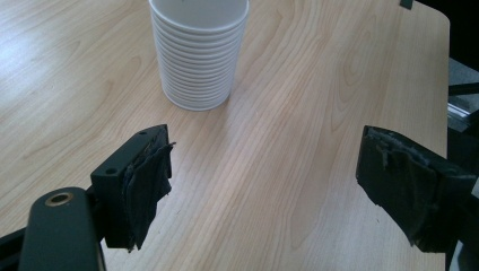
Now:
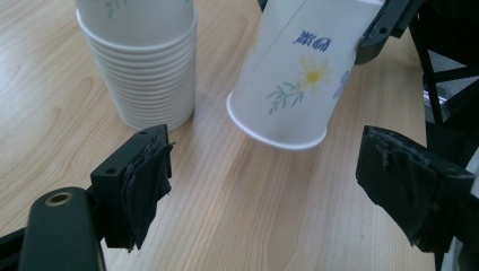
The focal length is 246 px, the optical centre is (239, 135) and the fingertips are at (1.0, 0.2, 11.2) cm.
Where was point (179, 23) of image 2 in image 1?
[233, 11]
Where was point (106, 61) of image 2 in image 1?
[163, 35]
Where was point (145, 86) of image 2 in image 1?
[191, 64]
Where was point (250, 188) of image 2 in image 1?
[277, 166]
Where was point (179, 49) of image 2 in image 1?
[228, 35]
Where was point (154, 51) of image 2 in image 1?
[206, 33]
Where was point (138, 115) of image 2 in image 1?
[182, 91]
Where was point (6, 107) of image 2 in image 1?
[67, 78]
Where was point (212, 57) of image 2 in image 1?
[249, 46]
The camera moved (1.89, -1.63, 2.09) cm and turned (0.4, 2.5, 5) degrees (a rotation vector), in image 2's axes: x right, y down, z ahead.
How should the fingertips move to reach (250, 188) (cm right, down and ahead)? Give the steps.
Match in image 1: (277, 166)
Lens distortion: small
With the camera's turn undone = (277, 166) rotated by (-0.4, -2.5, -5) degrees = (269, 165)
Parallax in y = 165 − 188 = -23 px
Pixels from centre = 165 − 135 = 30 px
Depth = (focal length × move down − pixels from centre × move ahead) ÷ parallax = (246 × (-1.63) − 30 × 2.09) ÷ (-23) = (-400.98 − 62.7) ÷ (-23) = -463.68 ÷ (-23) = 20.2 cm
Right of the camera = (x − centre x) × depth ÷ focal length = (250 − 239) × 20.2 ÷ 246 = 0.9 cm
Down from the camera = (y − centre y) × depth ÷ focal length = (188 − 135) × 20.2 ÷ 246 = 4.4 cm
From the fingertips = (right, down, depth) − fingertips = (0.9, 4.4, 20.2) − (1.0, 0.2, 11.2) = (-0.1, 4.2, 9.0) cm
Is that point where the fingertips would close? no
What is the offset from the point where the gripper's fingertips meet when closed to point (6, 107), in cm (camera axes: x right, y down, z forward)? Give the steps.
Match in image 1: (67, 78)
Lens distortion: small
With the camera's turn undone = (67, 78) rotated by (-0.4, -2.5, -5) degrees = (46, 94)
Parallax in x = 46 − 6 = 40 px
Pixels from centre = 46 − 239 = -193 px
Depth = (focal length × move right − pixels from centre × move ahead) ÷ parallax = (246 × 1.89 − (-193) × 2.09) ÷ 40 = (464.94 − (-403.37)) ÷ 40 = 868.31 ÷ 40 = 21.7 cm
Right of the camera ≈ -20.8 cm
Down from the camera ≈ -2.5 cm
From the fingertips = (right, down, depth) − fingertips = (-20.8, -2.5, 21.7) − (1.0, 0.2, 11.2) = (-21.8, -2.7, 10.5) cm
Is that point where the fingertips would close? no
